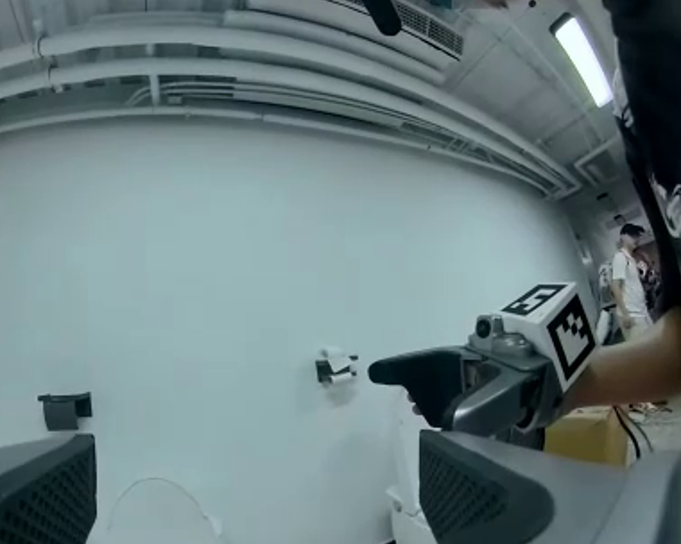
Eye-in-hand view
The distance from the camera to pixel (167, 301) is 0.95 meters.
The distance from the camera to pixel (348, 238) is 1.53 meters.
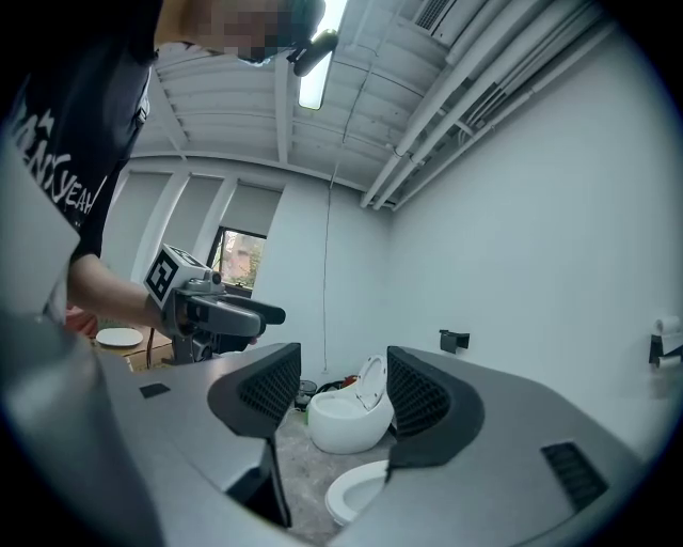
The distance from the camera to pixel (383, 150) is 1.64 meters.
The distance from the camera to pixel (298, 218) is 1.90 meters.
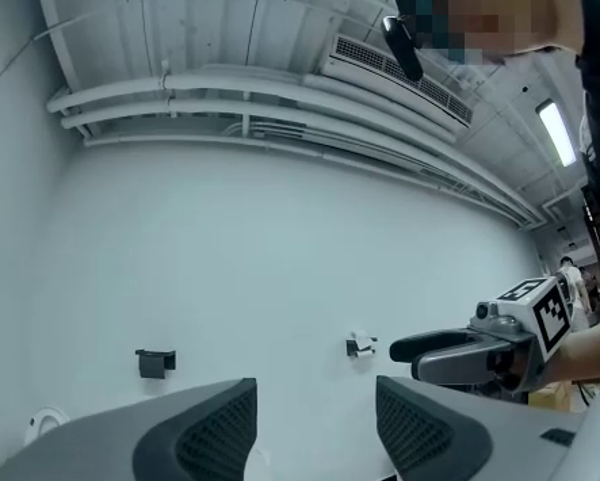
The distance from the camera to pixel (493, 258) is 1.95 meters.
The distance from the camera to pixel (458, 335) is 0.18 meters.
